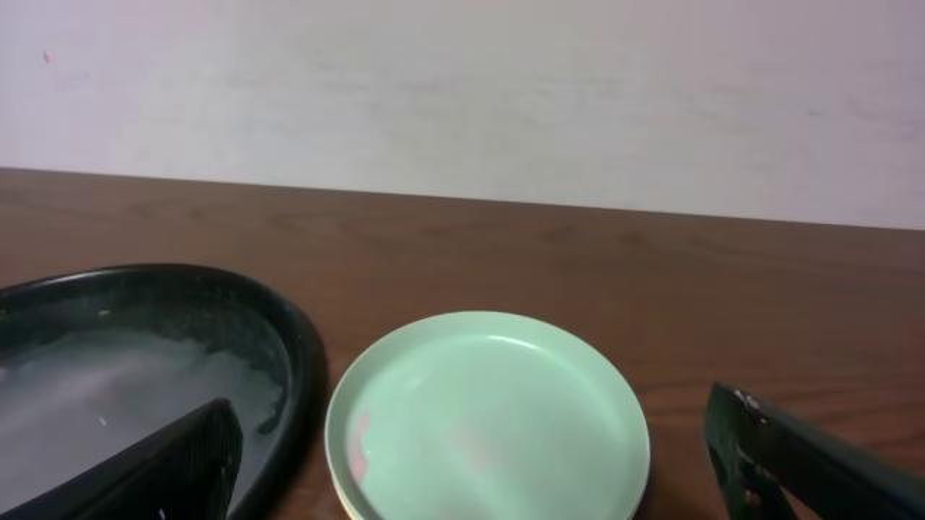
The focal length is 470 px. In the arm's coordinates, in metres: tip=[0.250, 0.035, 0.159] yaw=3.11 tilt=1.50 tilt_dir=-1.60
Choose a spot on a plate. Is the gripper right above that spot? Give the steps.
Plate: at (486, 423)
Spot straight below the gripper: below the picture
Gap right in the picture ≈ 0.015 m
Gap up in the picture ≈ 0.145 m
Picture right, in the arm's axes = (cos(yaw), sin(yaw)) = (cos(3.11), sin(3.11)) = (-1.000, 0.032)
Picture up, in the arm's axes = (-sin(yaw), cos(yaw)) = (-0.032, -1.000)
Move = gap right · picture right + gap up · picture up = 0.015 · (-1.000, 0.032) + 0.145 · (-0.032, -1.000) = (-0.020, -0.145) m
New position = tip + move = (0.250, 0.035) + (-0.020, -0.145) = (0.230, -0.110) m
Distance to move = √((-0.020)² + (-0.145)²) = 0.146 m
Lined up (within 0.02 m)? 0.146 ≥ 0.02, so no
